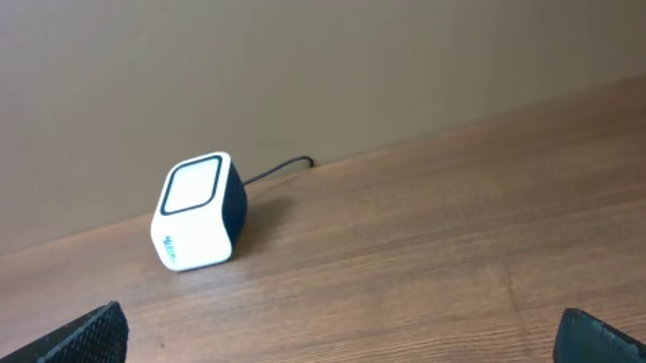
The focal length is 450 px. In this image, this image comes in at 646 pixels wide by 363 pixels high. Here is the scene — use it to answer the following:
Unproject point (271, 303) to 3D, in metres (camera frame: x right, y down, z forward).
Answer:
(-0.047, 0.112, 0.417)

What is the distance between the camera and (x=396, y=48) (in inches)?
22.30

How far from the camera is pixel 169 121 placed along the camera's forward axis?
0.64 meters

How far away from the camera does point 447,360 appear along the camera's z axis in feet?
0.98

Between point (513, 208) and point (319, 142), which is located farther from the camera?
point (319, 142)

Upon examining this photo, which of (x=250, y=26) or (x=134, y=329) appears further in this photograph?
(x=250, y=26)

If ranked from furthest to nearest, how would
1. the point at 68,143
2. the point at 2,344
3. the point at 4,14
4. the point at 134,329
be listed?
the point at 68,143
the point at 4,14
the point at 2,344
the point at 134,329

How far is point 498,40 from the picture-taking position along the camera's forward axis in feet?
1.81

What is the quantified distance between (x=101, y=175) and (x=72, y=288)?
181 mm

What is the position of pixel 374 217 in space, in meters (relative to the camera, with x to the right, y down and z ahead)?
(0.056, 0.039, 0.484)

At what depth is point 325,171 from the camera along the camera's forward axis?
630 mm

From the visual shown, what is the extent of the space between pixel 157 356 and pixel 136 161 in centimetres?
35.5

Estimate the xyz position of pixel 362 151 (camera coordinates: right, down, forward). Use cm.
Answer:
(5.7, -4.3, 64.3)

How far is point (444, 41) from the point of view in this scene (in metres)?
0.56

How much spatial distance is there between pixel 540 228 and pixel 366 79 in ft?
1.00

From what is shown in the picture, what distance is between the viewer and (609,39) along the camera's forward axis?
53.9 cm

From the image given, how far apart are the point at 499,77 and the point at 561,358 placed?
1.788ft

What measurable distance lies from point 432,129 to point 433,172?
0.11m

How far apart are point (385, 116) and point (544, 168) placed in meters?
0.23

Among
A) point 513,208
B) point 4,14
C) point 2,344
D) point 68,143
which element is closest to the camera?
point 513,208

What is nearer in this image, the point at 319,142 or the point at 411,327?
the point at 411,327

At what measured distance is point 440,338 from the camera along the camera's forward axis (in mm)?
315

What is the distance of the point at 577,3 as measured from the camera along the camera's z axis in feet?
1.72
